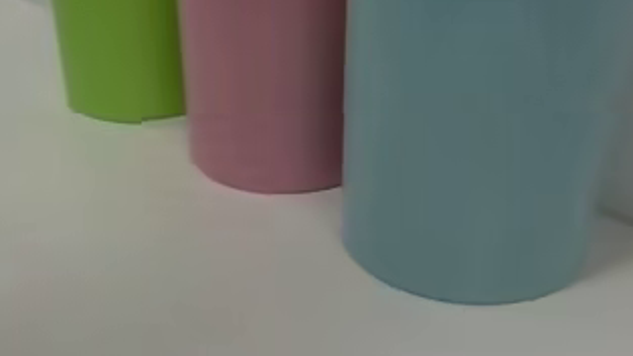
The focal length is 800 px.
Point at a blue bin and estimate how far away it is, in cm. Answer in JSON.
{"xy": [492, 37], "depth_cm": 37.5}
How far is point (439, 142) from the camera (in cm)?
41.3
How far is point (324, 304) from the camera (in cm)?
46.0
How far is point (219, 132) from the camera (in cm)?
57.3
